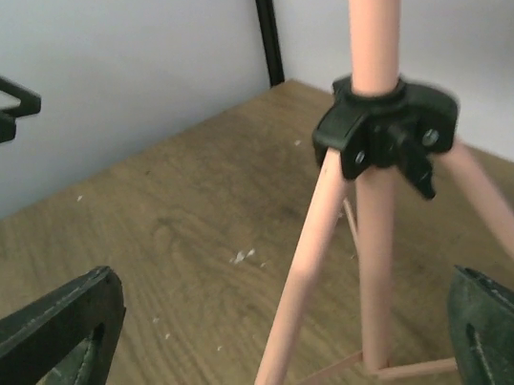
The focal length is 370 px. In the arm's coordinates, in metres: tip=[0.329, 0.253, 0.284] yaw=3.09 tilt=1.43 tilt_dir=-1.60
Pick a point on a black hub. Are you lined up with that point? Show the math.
Black hub: pixel (386, 128)
Going straight down, the gripper lands: below the picture
Offset right in the picture ~ 0.040 m
Offset up in the picture ~ 0.065 m
Picture right, in the arm's axes = (cos(yaw), sin(yaw)) = (cos(3.09), sin(3.09)) = (-0.999, 0.052)
Picture up, in the arm's axes = (-sin(yaw), cos(yaw)) = (-0.052, -0.999)
Move = offset right * picture right + offset up * picture up = 0.040 * (-0.999, 0.052) + 0.065 * (-0.052, -0.999) = (-0.043, -0.063) m
New position = tip + move = (0.329, 0.253) + (-0.043, -0.063) = (0.286, 0.190) m
Length of the move = sqrt((-0.043)**2 + (-0.063)**2) = 0.076 m
Lined up (within 0.02 m)? 0.076 >= 0.02, so no
